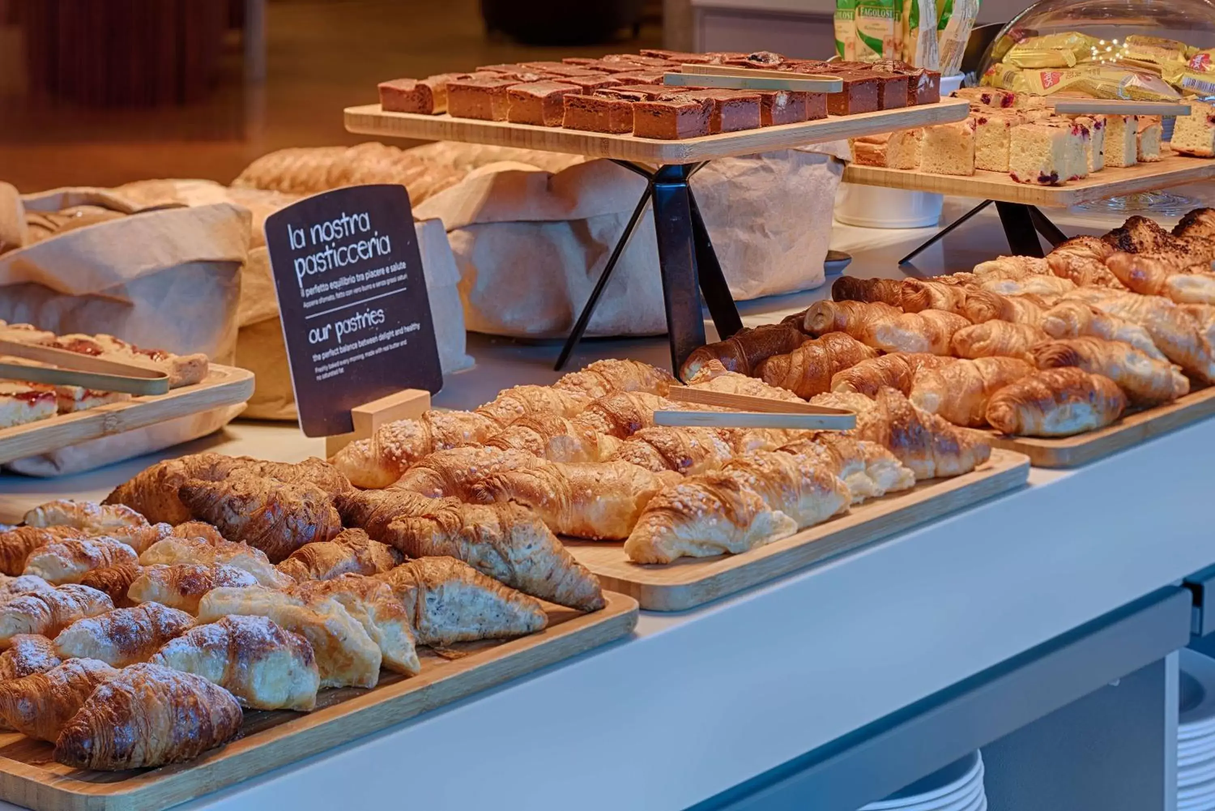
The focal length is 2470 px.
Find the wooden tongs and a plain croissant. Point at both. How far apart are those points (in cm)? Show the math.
Wooden tongs: at (753, 412), depth ~ 165.1 cm
Plain croissant: at (147, 721), depth ~ 127.2 cm
Gap across the image ~ 36.9 cm
Depth gap = 165.1 - 127.2 = 37.9 cm
Distance = sqrt(gap across the image**2 + depth gap**2) = sqrt(36.9**2 + 37.9**2) = 52.9 cm
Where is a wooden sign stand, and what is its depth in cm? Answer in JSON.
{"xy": [379, 416], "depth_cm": 180.3}
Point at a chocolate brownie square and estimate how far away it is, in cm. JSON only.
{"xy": [598, 114], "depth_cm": 206.5}
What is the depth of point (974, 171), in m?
2.361
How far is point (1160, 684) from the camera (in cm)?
191.1
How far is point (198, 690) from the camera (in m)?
1.293
